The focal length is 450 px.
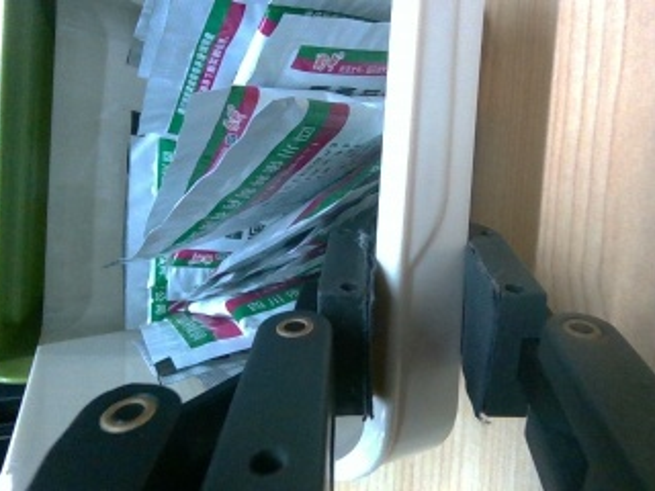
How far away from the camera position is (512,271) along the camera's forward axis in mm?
78

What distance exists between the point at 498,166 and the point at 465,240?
0.05m

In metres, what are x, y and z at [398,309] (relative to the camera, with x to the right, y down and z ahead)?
(0.014, 0.013, 0.087)

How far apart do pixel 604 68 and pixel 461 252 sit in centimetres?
5.9

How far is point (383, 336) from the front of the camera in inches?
3.49

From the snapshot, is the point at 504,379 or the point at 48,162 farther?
the point at 48,162

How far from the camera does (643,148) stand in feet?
0.30

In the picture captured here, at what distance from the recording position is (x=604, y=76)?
100mm

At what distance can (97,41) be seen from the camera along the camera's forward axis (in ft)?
0.56

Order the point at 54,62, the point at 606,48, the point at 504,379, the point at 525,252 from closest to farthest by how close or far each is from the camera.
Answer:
the point at 504,379 → the point at 606,48 → the point at 525,252 → the point at 54,62

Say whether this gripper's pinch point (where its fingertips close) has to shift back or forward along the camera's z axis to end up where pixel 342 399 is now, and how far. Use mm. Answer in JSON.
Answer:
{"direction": "back", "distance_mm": 30}

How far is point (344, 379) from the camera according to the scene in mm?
81

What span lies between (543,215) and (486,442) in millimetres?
71

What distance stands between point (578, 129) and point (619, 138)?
11 mm

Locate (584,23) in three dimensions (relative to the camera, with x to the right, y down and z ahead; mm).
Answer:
(64, -55, 104)

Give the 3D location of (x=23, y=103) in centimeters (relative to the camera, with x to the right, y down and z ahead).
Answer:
(-10.0, -4.7, 15.6)

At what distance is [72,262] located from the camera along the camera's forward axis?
172mm

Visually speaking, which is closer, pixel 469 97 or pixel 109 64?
pixel 469 97

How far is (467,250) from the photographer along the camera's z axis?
0.09 meters

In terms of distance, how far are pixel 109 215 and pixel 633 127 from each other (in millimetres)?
174

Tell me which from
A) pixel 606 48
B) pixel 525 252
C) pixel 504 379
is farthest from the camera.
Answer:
pixel 525 252

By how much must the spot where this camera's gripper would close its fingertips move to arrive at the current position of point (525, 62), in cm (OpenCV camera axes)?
(3.5, -6.0, 0.9)

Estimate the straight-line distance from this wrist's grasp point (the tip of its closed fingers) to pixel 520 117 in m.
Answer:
0.06

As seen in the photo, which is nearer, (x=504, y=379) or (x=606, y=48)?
(x=504, y=379)

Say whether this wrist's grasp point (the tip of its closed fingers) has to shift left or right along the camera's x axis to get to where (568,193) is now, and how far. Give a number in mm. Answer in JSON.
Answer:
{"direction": "right", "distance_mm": 41}

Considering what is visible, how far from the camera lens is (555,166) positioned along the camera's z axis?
0.11 m
